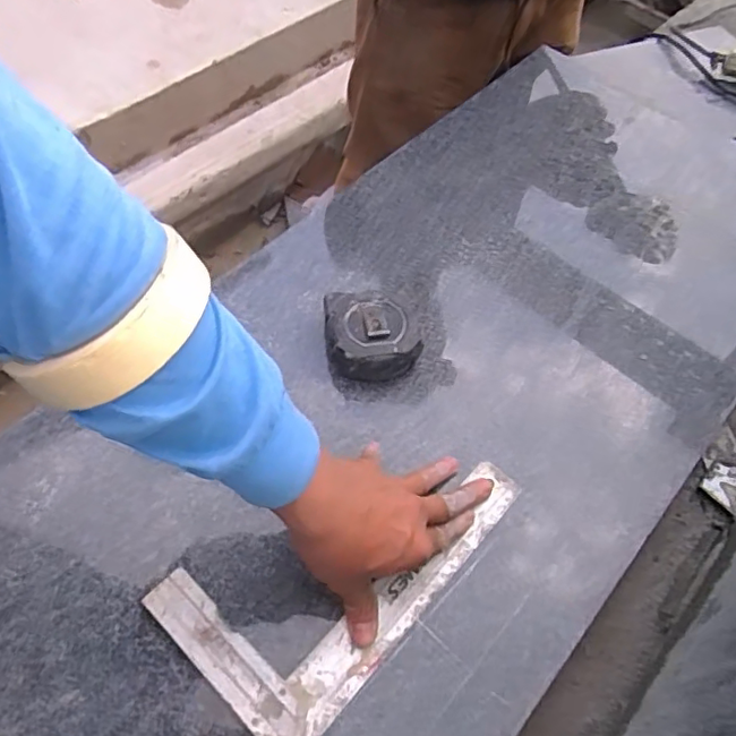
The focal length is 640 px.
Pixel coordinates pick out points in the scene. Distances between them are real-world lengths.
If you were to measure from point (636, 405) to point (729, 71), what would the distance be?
0.585 m

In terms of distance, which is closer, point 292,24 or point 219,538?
point 219,538

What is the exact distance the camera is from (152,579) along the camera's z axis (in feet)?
1.549

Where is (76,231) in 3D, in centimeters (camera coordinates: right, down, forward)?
(-10.4, -4.9, 22.9)

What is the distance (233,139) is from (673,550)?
1436mm

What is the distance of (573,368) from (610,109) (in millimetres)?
407

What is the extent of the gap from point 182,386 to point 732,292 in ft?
1.875

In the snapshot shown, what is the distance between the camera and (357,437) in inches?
21.11

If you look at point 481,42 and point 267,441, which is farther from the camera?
point 481,42

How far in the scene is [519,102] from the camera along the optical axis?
0.791 m

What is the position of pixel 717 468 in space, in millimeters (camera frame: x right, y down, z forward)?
(311, 89, 578)

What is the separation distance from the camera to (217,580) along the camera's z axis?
47.5 cm

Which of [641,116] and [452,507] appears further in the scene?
[641,116]

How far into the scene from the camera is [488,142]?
749 mm

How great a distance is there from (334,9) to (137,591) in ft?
6.386

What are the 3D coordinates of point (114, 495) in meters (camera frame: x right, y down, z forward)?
(-0.196, 0.098, 0.504)

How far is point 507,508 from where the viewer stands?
0.510 m

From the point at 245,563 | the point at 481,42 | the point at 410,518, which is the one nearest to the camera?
the point at 410,518

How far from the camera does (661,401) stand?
22.76 inches

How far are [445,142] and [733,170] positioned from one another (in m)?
0.337

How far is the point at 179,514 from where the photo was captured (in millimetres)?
499

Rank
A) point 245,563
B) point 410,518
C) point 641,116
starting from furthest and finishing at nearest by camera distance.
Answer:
point 641,116, point 245,563, point 410,518

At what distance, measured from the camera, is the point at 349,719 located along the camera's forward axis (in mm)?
436
